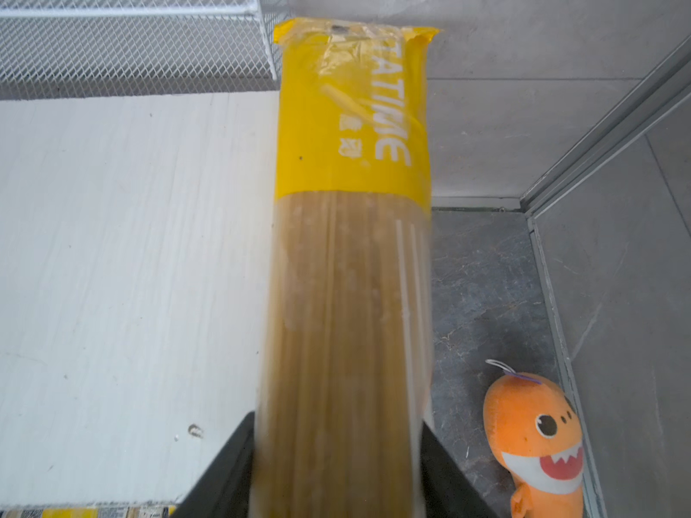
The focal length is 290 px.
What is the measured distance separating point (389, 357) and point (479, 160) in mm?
487

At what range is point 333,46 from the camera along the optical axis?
148 millimetres

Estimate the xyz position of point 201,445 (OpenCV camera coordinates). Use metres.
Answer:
(-0.058, 0.070, 0.114)

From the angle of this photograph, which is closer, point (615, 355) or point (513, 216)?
point (615, 355)

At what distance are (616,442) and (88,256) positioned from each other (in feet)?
2.112

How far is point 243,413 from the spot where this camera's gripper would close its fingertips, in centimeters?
4.5

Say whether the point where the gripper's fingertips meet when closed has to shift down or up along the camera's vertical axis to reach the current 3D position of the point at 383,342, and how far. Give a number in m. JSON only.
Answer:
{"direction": "up", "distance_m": 0.026}

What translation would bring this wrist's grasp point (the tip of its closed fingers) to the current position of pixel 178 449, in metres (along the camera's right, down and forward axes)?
(-0.062, 0.021, 0.019)

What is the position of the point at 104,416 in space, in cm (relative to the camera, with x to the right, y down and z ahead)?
(-10.0, 6.2, 11.7)

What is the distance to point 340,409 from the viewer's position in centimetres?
8.1

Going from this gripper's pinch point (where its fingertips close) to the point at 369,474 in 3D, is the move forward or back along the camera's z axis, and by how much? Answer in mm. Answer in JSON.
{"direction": "back", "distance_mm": 19}

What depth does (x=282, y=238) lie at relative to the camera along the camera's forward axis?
0.357 feet

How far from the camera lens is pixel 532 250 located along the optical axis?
1.755ft

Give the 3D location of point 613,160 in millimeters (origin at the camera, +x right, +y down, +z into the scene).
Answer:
(391, -134, 441)

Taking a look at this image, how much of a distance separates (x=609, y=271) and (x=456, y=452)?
33.7cm

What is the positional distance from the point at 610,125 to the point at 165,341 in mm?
571

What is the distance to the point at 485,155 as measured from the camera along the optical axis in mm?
483

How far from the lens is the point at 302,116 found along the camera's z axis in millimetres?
132

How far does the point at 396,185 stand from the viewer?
11.8 centimetres

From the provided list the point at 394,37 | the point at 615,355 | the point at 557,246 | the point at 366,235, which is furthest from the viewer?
the point at 557,246

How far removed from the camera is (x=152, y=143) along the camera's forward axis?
16.5cm

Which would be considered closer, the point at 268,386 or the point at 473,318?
the point at 268,386

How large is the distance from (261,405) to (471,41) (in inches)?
15.25

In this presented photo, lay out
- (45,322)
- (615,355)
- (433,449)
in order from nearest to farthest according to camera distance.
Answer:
(433,449) → (45,322) → (615,355)

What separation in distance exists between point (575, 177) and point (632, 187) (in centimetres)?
8.8

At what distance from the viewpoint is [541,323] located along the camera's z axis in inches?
19.29

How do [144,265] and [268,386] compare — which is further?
[144,265]
